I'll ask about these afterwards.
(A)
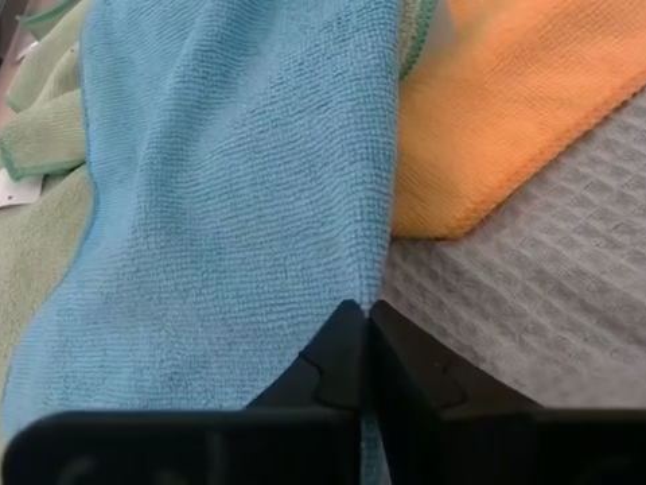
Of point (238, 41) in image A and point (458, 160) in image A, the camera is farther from point (238, 41) in image A.
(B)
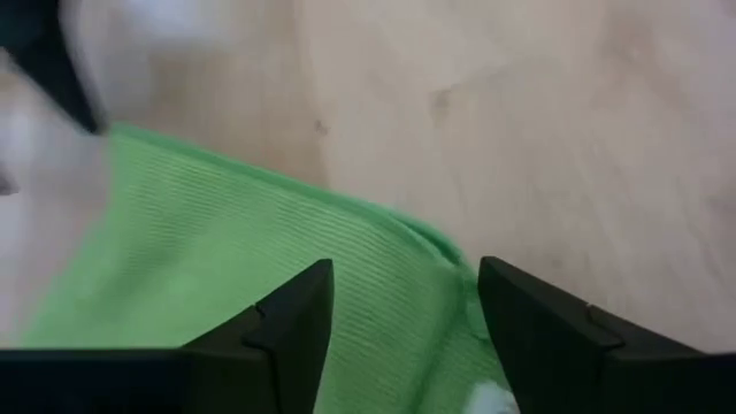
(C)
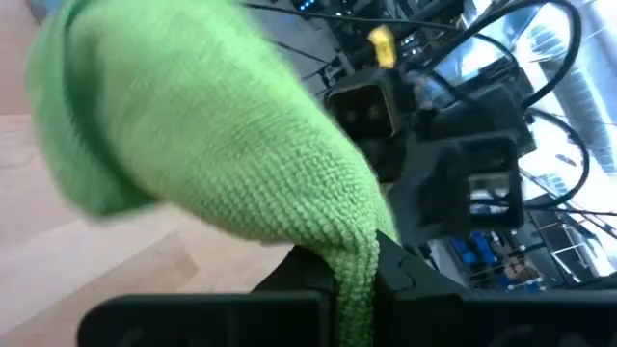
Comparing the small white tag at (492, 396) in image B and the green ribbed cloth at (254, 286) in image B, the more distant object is the green ribbed cloth.
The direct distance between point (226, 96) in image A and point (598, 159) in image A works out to 13.0 cm.
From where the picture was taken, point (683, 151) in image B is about 11.0 cm away.
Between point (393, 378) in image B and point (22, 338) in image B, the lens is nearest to point (393, 378) in image B.
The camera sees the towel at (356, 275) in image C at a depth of 7.0 cm.
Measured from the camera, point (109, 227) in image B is 18.7 cm away.
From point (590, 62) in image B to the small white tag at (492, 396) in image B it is 11.5 cm.
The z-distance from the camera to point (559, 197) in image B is 11.9 cm.
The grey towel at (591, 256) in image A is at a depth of 12.0 cm.
